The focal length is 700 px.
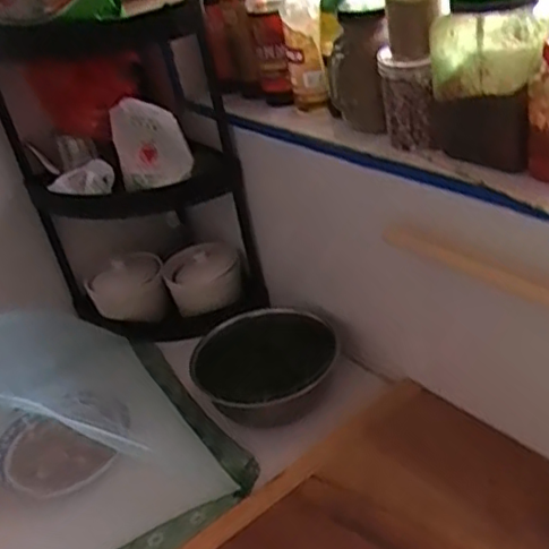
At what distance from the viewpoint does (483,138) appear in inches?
27.08

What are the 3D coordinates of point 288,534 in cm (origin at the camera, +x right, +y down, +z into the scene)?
(1.4, 27.5, 73.4)

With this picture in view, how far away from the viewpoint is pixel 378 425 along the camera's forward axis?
84.3 cm

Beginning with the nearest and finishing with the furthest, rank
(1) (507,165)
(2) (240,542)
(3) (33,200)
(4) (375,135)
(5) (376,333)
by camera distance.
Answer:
(1) (507,165) < (2) (240,542) < (4) (375,135) < (5) (376,333) < (3) (33,200)

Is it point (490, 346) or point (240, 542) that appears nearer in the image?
point (240, 542)

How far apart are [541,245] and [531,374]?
0.191m

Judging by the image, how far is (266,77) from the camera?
99.2 centimetres

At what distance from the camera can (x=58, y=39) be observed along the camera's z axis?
2.627 ft

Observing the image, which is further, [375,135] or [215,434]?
[215,434]

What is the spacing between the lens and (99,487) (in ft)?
2.889

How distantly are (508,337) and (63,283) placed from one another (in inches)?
28.40

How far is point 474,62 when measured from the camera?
2.159ft

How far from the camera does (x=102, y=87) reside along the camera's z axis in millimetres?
944

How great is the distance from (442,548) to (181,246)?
0.687 m

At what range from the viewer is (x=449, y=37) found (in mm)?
665

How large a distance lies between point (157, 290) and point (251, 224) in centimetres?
20.6

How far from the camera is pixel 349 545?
0.701 metres

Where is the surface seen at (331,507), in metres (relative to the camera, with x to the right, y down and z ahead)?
(0.061, 0.251, 0.748)

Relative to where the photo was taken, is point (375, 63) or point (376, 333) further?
point (376, 333)

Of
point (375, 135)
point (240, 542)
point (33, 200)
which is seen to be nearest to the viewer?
point (240, 542)

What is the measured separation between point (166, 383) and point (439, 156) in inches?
20.93

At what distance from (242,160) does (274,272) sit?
0.751 ft

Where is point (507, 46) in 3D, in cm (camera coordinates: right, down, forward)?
(21.1, -20.6, 62.5)
